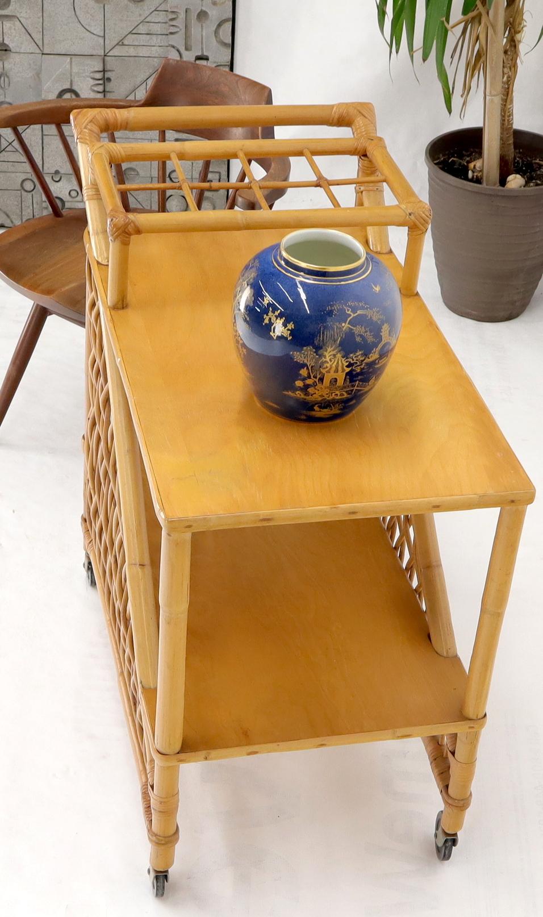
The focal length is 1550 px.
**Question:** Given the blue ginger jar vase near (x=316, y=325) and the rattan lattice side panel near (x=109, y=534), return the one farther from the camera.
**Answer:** The rattan lattice side panel is the farther one.

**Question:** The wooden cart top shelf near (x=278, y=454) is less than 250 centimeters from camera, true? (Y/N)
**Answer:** Y

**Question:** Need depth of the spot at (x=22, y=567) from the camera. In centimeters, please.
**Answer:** Estimated at 242.6 centimeters.

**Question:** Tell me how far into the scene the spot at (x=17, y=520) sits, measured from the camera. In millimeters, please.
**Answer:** 2516 millimeters, roughly.

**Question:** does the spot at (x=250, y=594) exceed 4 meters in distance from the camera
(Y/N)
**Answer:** N

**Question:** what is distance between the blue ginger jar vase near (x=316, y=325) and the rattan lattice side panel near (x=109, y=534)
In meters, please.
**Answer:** Approximately 0.604 meters.

